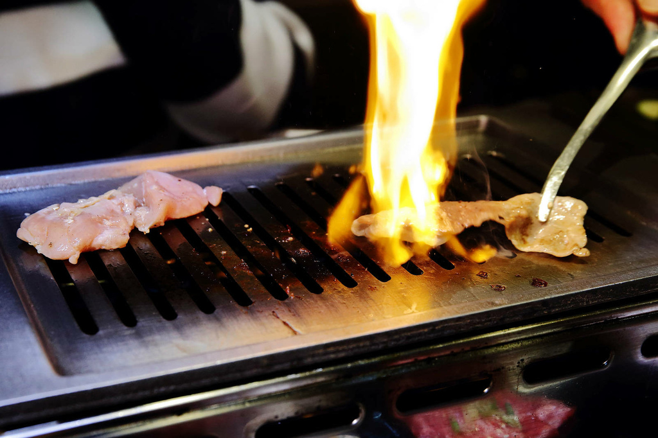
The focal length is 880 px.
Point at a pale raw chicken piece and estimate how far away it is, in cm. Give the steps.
Position in the image: (498, 211)
Opposite edges: (354, 221), (581, 225)
Size in pixels = √((581 - 354)² + (225 - 221)²) = 227 px
Real size ≈ 12.5 cm
Distance = focal length × real size / size in pixels = 880 × 12.5 / 227 = 48.5 cm
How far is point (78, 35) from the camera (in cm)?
52.3
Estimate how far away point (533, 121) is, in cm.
61.5
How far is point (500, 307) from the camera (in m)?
0.419
